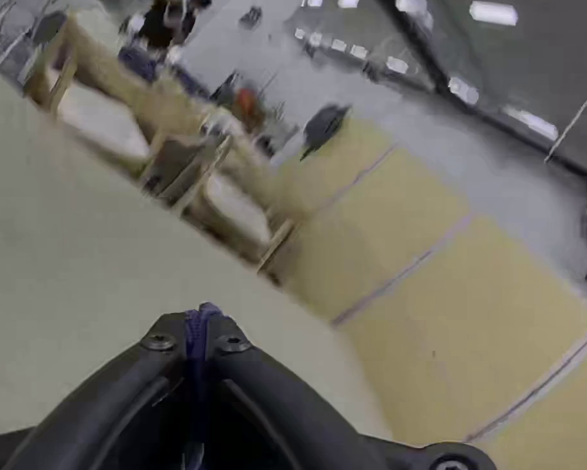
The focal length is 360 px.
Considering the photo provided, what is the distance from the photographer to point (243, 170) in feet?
4.92

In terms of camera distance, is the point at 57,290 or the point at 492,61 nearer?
the point at 57,290

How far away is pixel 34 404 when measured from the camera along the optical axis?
383 mm

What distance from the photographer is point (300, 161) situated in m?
3.52

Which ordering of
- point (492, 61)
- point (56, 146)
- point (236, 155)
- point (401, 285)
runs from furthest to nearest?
point (492, 61) → point (401, 285) → point (236, 155) → point (56, 146)

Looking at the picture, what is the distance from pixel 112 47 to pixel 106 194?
56.51 inches

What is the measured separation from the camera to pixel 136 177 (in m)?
1.34

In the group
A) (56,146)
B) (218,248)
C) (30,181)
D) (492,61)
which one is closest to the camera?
(30,181)

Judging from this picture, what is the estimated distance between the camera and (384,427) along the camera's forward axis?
1.38 metres

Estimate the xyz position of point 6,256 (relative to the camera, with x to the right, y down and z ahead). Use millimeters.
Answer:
(-456, 58, 470)

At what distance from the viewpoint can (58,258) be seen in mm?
579

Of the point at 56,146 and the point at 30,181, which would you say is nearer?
the point at 30,181

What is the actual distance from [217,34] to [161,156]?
501.8cm

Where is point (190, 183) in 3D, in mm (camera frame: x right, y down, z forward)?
(-509, -249, 1741)

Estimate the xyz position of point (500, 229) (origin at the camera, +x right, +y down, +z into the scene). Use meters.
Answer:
(1.121, 0.024, 1.816)

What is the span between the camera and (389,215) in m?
2.41

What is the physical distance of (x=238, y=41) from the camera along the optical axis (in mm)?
6013

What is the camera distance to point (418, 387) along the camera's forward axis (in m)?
1.64

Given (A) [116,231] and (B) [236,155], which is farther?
(B) [236,155]

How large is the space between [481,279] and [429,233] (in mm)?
475

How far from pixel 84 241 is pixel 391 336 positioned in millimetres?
1637

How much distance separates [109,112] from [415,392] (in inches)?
72.84

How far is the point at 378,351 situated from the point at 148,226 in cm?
143.7
